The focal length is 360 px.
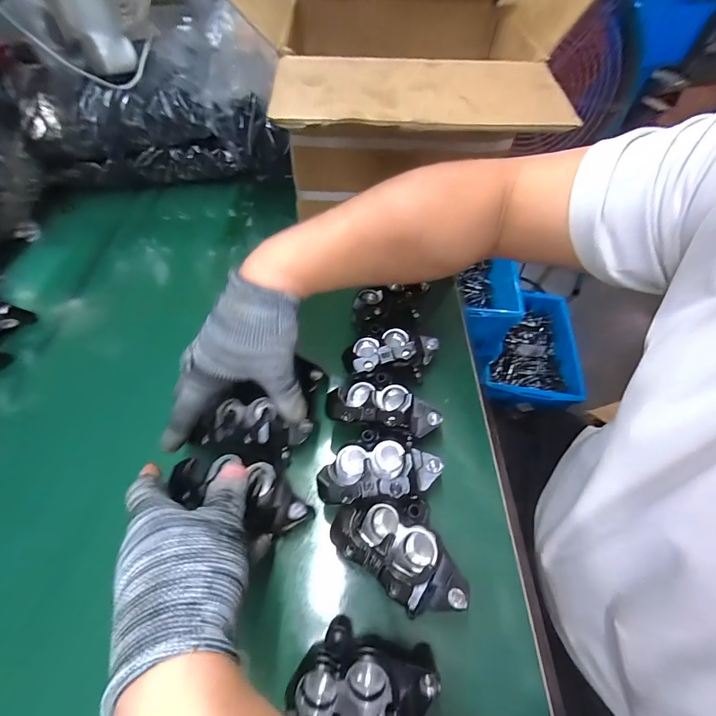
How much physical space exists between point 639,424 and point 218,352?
0.954 ft

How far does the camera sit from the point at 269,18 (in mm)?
496

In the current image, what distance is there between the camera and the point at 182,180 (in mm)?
612

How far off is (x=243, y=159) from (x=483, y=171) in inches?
17.58

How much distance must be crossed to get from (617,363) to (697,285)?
38.66 inches

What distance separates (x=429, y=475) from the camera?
0.320 meters

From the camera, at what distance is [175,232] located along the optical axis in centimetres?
68.9

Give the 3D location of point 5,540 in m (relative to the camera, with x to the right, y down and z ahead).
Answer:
(-0.460, 0.238, 0.468)

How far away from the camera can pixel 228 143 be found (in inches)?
22.34

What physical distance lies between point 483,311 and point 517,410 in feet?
1.658

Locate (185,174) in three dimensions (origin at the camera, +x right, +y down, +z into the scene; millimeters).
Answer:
(-291, -309, 606)

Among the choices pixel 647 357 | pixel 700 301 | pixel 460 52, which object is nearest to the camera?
pixel 700 301

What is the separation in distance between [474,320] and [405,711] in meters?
0.726

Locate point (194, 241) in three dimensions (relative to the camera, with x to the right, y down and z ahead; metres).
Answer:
(-0.324, -0.230, 0.712)

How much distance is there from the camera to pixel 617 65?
60.33 inches

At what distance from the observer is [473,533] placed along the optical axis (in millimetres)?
534

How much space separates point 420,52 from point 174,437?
2.273 ft

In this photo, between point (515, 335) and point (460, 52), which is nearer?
point (460, 52)

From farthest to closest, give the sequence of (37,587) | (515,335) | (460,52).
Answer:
(515,335) → (460,52) → (37,587)

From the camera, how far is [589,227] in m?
0.246

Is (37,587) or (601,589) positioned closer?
(601,589)

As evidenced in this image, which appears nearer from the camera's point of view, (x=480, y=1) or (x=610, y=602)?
(x=610, y=602)

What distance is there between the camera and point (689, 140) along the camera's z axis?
21.1 centimetres
